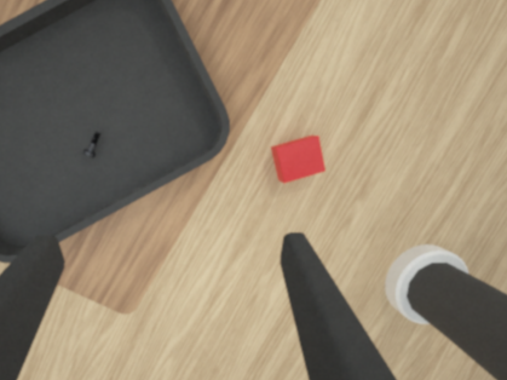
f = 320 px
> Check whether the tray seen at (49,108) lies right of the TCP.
no
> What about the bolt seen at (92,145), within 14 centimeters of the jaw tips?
no
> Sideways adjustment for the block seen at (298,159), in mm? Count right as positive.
104
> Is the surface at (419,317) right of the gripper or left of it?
right
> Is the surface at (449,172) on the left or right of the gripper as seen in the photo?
right
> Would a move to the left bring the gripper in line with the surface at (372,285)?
no
